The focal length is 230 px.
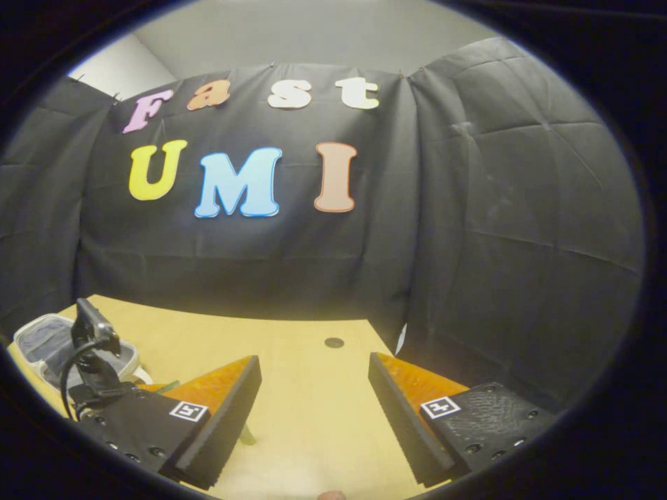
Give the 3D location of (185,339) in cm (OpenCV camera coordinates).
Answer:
(-36.4, 24.5, 44.0)

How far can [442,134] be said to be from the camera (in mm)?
651

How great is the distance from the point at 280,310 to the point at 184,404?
754 millimetres

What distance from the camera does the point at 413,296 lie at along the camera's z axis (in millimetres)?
817

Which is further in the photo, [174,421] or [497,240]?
[497,240]

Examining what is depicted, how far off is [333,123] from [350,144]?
11.1 cm

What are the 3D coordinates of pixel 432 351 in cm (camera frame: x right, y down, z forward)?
(36.7, 39.4, 69.0)

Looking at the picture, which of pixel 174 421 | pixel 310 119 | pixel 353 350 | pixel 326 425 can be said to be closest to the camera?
pixel 174 421

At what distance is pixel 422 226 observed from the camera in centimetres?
77.1

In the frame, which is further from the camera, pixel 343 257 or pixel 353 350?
pixel 343 257

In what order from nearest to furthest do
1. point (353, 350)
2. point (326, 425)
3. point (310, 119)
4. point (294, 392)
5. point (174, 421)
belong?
point (174, 421) → point (326, 425) → point (294, 392) → point (353, 350) → point (310, 119)

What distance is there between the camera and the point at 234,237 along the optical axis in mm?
709

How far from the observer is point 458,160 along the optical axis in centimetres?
61.8

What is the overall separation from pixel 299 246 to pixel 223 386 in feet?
2.267

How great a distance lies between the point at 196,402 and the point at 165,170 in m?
0.876

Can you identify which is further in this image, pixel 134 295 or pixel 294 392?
pixel 134 295

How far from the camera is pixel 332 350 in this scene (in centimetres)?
51.2

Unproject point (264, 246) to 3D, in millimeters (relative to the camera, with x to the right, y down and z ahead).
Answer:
(-226, -16, 733)

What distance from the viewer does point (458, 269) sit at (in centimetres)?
64.2

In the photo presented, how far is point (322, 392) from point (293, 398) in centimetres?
5.7

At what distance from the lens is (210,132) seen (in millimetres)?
641

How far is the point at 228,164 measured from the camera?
67.4cm

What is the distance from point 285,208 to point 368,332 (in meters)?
0.515
